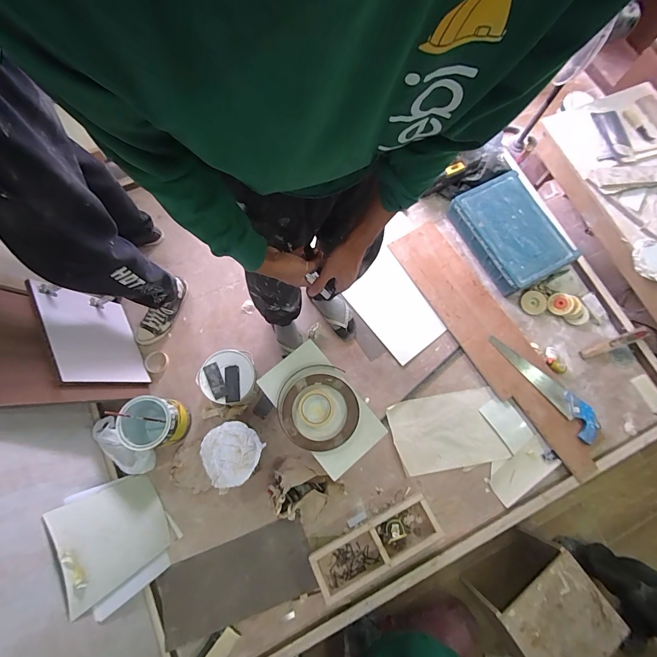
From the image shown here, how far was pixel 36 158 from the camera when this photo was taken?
0.680 m

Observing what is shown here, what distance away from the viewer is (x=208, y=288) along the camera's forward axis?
140.9 centimetres

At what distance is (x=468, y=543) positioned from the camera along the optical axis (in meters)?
1.177

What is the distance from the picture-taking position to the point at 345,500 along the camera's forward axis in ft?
3.983

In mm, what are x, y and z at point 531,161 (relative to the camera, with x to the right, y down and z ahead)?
(1018, -842, 1726)

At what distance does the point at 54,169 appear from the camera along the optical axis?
0.736 meters

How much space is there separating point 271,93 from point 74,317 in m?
1.124

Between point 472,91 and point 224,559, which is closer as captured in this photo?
point 472,91

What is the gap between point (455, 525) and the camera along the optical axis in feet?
3.925

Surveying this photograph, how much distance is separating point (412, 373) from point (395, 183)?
96.9 centimetres

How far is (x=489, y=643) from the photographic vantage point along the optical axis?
4.864 ft

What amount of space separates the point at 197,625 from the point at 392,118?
1.444m

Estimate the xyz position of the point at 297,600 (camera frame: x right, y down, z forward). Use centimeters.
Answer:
(-10.0, 89.0, 112.4)

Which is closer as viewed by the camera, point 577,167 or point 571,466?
point 571,466

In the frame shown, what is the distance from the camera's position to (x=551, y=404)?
4.343 feet

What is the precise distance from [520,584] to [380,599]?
57.3 centimetres

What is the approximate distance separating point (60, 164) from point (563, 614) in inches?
80.96

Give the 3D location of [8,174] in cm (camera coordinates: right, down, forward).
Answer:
(-60.3, -29.0, 64.7)

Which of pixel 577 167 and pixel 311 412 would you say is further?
pixel 577 167

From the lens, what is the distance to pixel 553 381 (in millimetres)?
1342

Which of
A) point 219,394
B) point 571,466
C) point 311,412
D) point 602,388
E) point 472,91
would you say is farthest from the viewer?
point 602,388

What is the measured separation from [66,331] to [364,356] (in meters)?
0.993

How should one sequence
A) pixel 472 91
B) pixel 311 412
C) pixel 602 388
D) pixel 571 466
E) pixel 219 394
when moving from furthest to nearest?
1. pixel 602 388
2. pixel 571 466
3. pixel 219 394
4. pixel 311 412
5. pixel 472 91
